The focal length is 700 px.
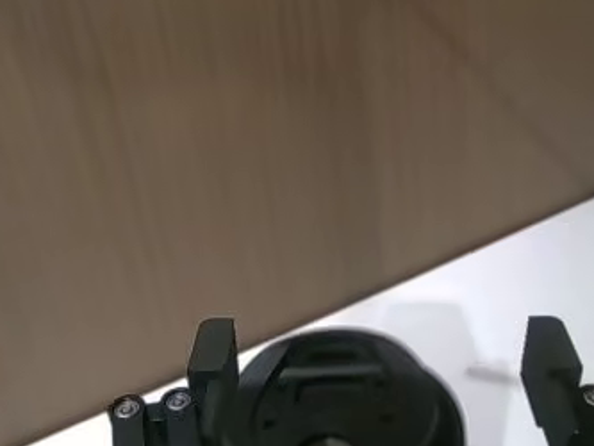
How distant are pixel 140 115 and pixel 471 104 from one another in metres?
0.223

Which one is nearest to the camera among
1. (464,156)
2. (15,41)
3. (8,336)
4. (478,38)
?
(15,41)

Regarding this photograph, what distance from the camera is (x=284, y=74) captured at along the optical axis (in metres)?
0.388

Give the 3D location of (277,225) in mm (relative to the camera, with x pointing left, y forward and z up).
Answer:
(11, 423, -1)

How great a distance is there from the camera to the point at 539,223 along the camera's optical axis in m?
0.528

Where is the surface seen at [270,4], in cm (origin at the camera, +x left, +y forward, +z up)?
(1.4, 36.9, 11.6)

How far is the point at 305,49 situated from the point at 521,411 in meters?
0.227

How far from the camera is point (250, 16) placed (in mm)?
367

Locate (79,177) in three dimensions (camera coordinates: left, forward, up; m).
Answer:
(0.107, 0.356, 0.023)

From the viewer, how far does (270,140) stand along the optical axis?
1.309 ft

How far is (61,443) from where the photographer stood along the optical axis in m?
0.395

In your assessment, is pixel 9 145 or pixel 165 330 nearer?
pixel 9 145

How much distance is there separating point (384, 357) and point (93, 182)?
0.187 m

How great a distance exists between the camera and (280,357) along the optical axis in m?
0.255

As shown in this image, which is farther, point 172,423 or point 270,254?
point 270,254

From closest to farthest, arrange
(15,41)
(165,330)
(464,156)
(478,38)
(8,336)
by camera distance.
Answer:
(15,41)
(8,336)
(165,330)
(478,38)
(464,156)

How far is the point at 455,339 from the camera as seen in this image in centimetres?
42.3

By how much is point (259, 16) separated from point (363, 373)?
0.208 meters

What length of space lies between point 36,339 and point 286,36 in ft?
0.678

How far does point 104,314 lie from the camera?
0.391 meters

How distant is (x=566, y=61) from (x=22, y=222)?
1.223 feet

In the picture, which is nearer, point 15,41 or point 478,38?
point 15,41

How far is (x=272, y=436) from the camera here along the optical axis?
8.89 inches
